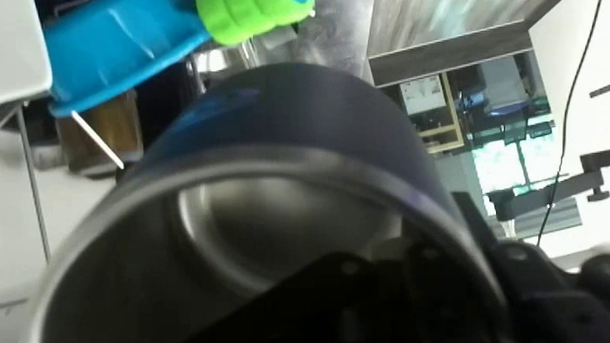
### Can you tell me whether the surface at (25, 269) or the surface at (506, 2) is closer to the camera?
The surface at (25, 269)

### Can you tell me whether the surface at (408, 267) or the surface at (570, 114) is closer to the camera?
The surface at (408, 267)

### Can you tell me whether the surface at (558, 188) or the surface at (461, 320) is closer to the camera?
The surface at (461, 320)

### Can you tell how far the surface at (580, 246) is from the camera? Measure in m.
4.645m

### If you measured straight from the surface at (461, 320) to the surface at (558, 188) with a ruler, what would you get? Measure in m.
0.768m

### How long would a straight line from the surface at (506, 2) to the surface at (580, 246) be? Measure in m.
2.091m

